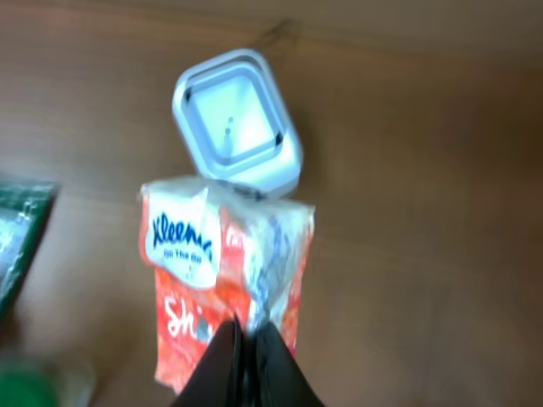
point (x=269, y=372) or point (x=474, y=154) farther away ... point (x=474, y=154)
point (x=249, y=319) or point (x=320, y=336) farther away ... point (x=320, y=336)
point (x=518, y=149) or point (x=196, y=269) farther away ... point (x=518, y=149)
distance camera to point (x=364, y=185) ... 40.1 cm
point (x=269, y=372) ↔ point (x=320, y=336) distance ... 31.2 cm
